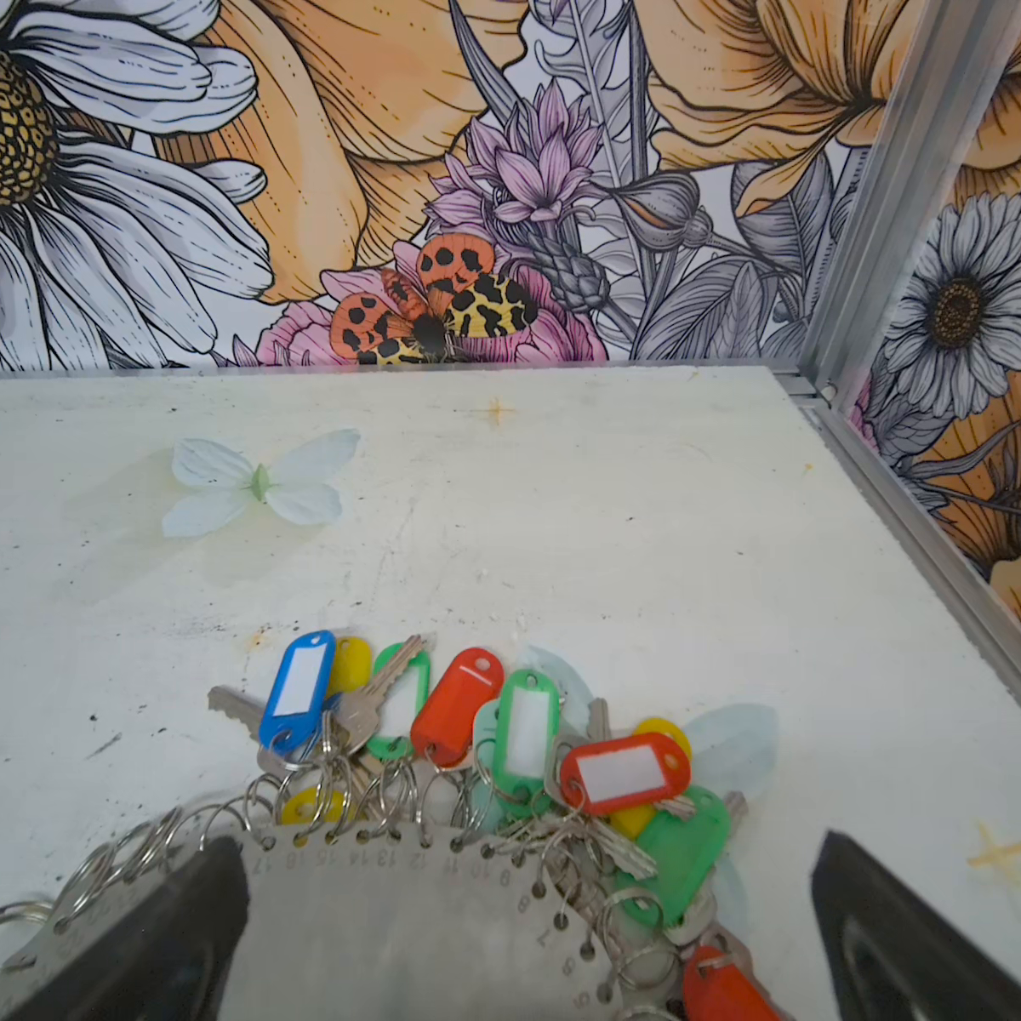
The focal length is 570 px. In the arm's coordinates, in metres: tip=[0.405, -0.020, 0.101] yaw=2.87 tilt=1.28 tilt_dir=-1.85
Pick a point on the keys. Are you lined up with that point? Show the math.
Keys: pixel (527, 729)
Spot straight below the gripper: (516, 999)
Gap right in the picture ≈ 0.004 m
Gap up in the picture ≈ 0.073 m
Picture right, in the arm's axes = (cos(yaw), sin(yaw)) = (cos(2.87), sin(2.87)) = (-0.963, 0.268)
Picture up, in the arm's axes = (-sin(yaw), cos(yaw)) = (-0.268, -0.963)
Move = gap right × picture right + gap up × picture up = 0.004 × (-0.963, 0.268) + 0.073 × (-0.268, -0.963) = (-0.023, -0.069) m
Goal = tip + move = (0.405, -0.020) + (-0.023, -0.069) = (0.382, -0.089) m
Length of the move = √((-0.023)² + (-0.069)²) = 0.073 m
Lined up (within 0.02 m)? 0.073 ≥ 0.02, so no
